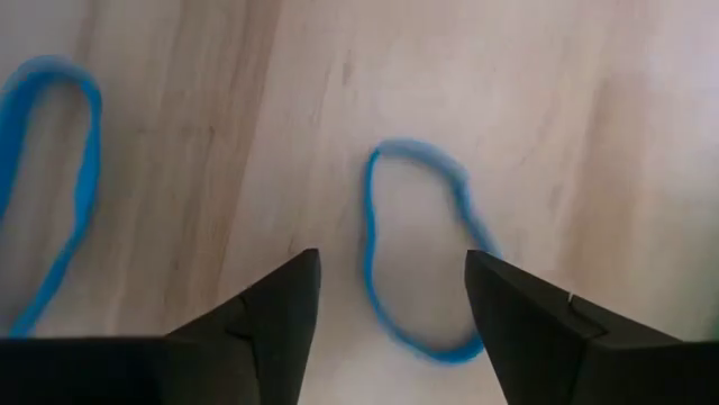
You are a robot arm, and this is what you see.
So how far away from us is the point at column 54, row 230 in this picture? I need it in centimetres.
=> Around 10 centimetres.
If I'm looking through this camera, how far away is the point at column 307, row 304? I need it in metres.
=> Around 0.09 metres.
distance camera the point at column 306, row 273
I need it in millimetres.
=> Around 88 millimetres.
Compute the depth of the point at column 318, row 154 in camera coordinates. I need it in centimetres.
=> Around 11 centimetres.
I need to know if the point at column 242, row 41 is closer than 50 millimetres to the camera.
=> Nope.
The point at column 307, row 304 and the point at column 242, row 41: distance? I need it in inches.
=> Around 3 inches.
